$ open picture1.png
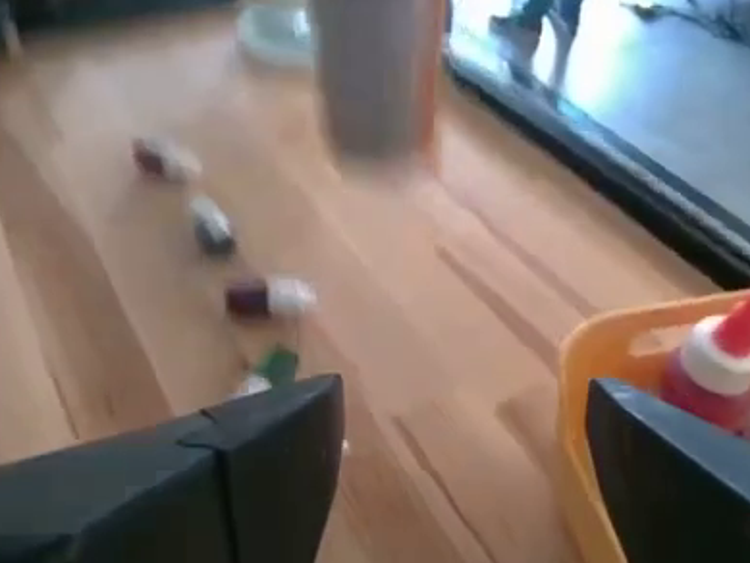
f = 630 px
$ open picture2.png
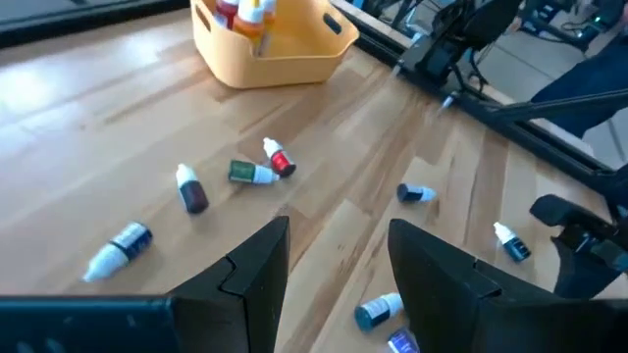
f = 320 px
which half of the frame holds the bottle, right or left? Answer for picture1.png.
right

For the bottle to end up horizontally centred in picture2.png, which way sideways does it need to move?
right

